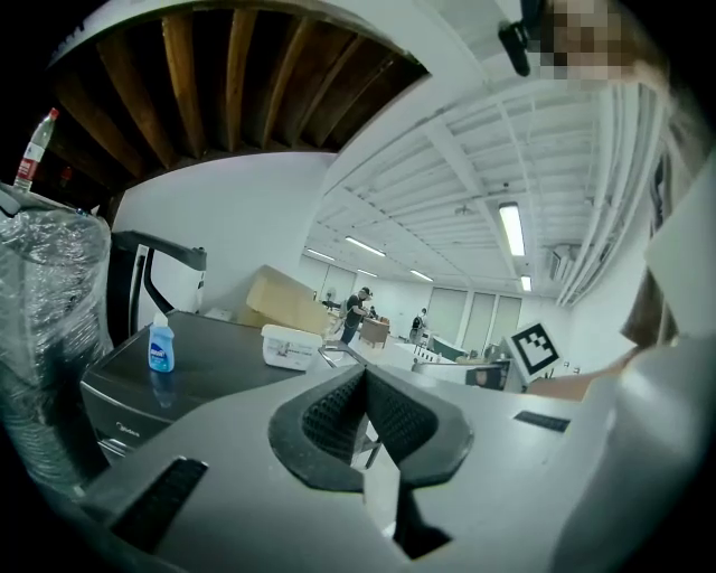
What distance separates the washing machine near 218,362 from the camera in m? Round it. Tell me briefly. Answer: Roughly 0.3 m.
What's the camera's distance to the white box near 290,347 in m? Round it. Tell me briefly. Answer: Maybe 0.4 m.
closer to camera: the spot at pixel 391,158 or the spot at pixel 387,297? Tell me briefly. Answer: That would be the spot at pixel 391,158.
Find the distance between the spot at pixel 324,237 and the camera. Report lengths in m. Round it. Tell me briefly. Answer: About 4.7 m from the camera.
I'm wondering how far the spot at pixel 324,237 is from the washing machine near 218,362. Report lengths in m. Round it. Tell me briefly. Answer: Around 4.7 m.
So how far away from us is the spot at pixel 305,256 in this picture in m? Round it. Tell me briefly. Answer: Close to 5.6 m.
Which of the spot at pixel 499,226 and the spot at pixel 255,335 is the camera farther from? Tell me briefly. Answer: The spot at pixel 499,226, I'd say.
